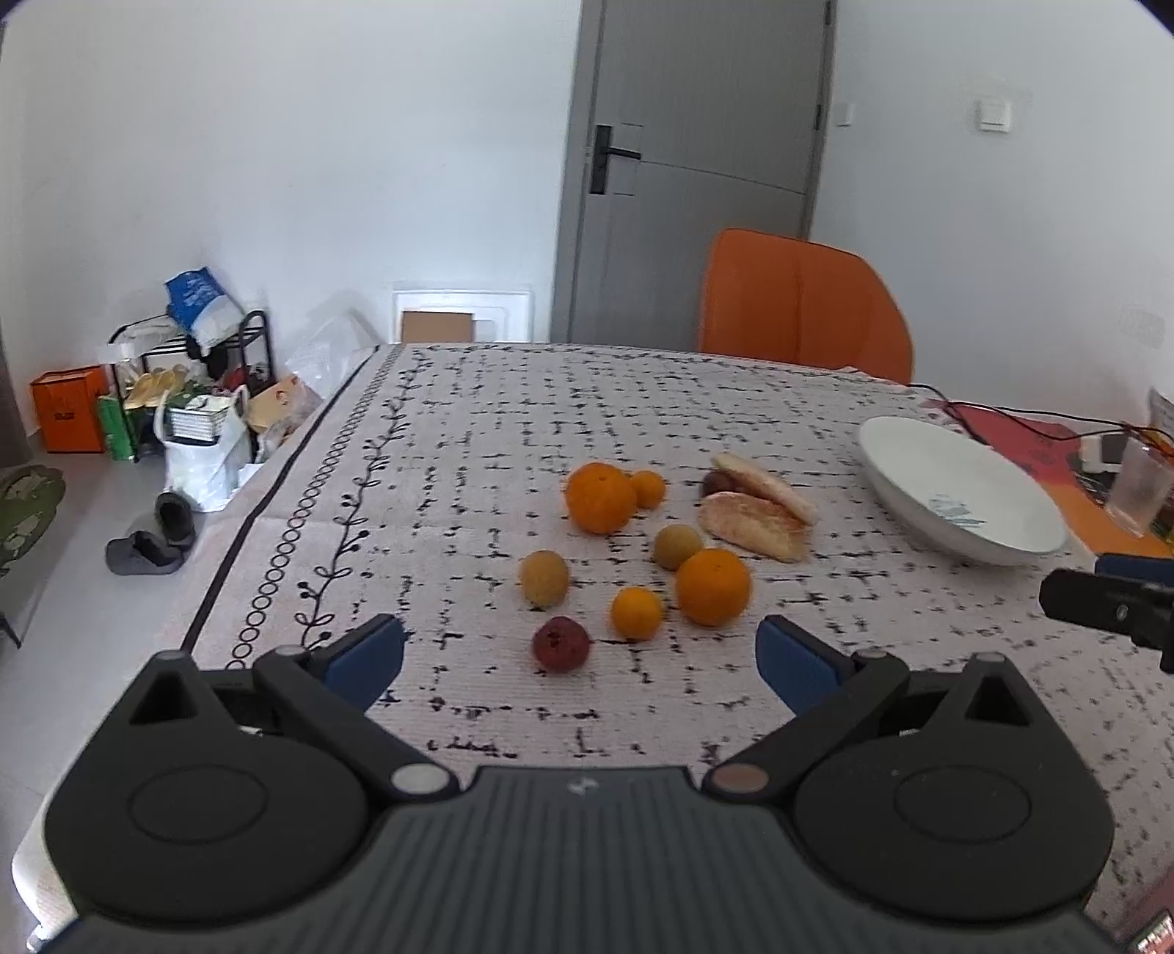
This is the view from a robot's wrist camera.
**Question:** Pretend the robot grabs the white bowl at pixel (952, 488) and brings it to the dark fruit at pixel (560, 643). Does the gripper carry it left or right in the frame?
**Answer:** left

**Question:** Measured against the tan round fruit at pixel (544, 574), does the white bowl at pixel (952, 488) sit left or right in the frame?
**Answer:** right

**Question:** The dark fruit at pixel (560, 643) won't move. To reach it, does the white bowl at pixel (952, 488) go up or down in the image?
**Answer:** down

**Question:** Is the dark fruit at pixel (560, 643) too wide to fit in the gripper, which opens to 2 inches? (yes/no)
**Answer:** No.

